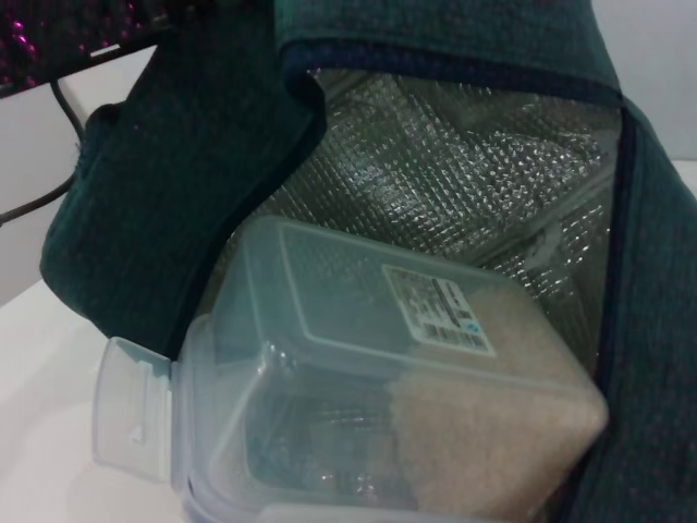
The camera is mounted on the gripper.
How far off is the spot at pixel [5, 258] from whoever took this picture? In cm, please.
Depth: 94.6 centimetres.
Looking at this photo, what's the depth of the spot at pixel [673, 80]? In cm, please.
Somewhere near 32.0 centimetres.
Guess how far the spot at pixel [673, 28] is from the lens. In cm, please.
Roughly 30.6 centimetres from the viewpoint.
